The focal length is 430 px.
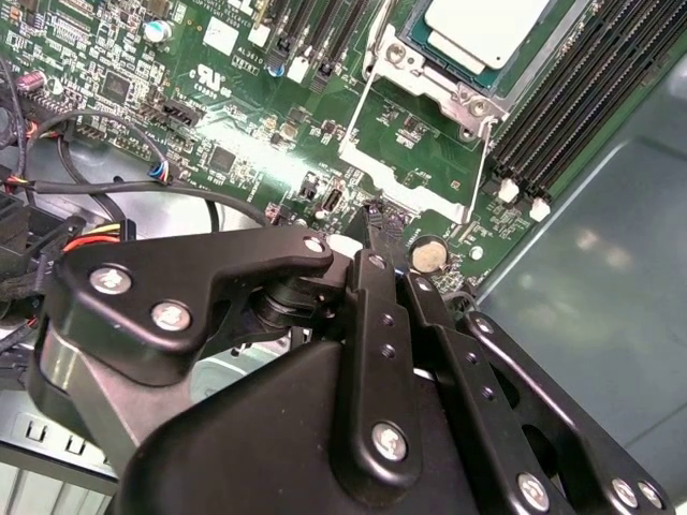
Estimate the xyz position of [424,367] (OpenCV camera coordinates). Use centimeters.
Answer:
(2.0, 2.7, 10.3)

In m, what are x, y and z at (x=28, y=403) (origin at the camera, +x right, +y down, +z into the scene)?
(-0.143, 0.068, 0.192)

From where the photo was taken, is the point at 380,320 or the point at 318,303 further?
the point at 318,303

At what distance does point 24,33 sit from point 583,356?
28.0 centimetres

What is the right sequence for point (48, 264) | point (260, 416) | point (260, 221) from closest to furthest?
point (260, 416), point (48, 264), point (260, 221)

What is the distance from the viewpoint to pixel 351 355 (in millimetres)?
82

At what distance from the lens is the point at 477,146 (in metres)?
0.213

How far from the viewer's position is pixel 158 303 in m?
0.072

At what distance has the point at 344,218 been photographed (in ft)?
0.765

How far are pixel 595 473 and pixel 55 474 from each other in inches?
9.75

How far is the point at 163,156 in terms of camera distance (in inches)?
7.93

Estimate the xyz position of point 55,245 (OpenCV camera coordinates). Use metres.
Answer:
(-0.115, -0.004, 0.169)

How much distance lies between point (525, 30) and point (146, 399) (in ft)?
0.644

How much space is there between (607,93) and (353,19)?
0.123 meters

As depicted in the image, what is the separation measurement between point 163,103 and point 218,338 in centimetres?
14.8

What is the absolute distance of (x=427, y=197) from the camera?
0.214 m

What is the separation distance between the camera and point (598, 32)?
18.5 centimetres

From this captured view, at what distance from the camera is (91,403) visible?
6.7cm

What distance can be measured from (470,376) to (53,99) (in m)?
0.226

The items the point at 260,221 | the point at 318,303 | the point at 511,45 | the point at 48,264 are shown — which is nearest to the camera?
the point at 318,303

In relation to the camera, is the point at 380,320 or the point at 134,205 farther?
the point at 134,205

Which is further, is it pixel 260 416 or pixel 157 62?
pixel 157 62

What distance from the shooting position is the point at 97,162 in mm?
233
